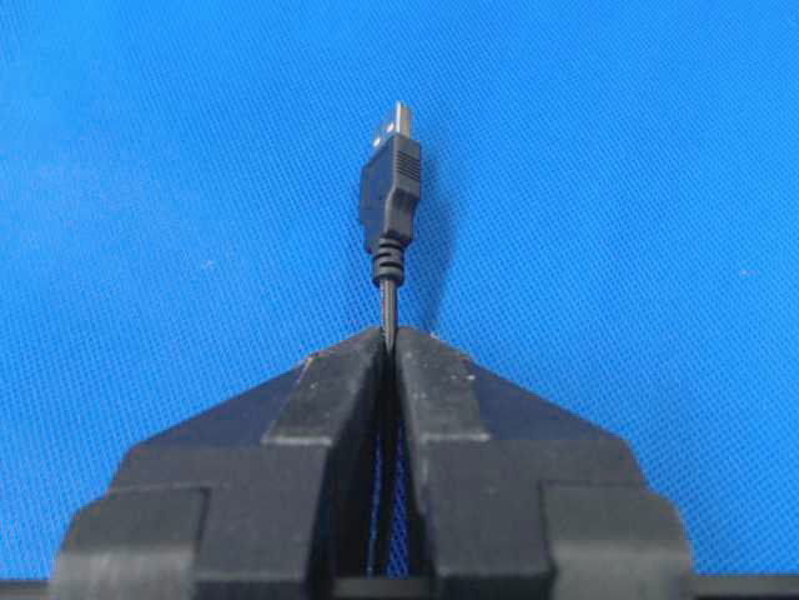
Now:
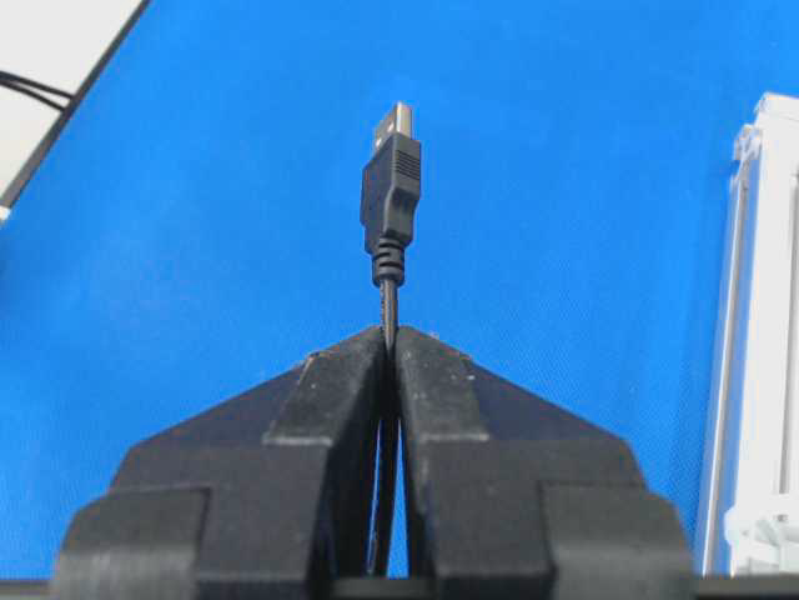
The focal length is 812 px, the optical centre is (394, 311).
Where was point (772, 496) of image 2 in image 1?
out of view
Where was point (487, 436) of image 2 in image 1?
on the gripper
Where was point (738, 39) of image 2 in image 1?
out of view
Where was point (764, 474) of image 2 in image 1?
out of view
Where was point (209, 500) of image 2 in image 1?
on the gripper
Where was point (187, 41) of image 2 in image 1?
out of view
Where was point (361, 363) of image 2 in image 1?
on the gripper
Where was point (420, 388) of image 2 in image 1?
on the gripper
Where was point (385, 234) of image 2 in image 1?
moved
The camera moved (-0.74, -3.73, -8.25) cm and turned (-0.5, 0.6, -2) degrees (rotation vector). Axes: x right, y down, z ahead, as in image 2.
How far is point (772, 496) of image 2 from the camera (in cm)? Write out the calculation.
Match in image 1: out of view, so can't triangulate
Depth by eye ≈ 22.6 cm
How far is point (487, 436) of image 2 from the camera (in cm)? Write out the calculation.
Match in image 1: it moves with the camera, so can't triangulate
Depth by eye ≈ 9.4 cm
